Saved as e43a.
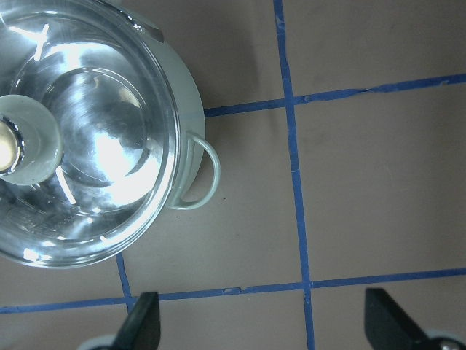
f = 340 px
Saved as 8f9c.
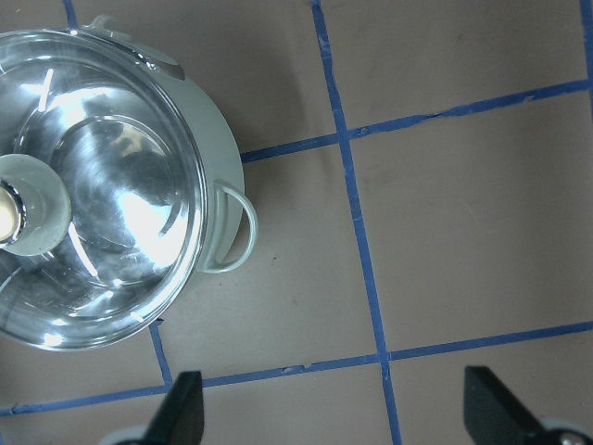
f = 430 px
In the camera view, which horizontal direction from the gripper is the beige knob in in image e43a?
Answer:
left
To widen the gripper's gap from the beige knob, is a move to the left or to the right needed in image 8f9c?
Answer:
right
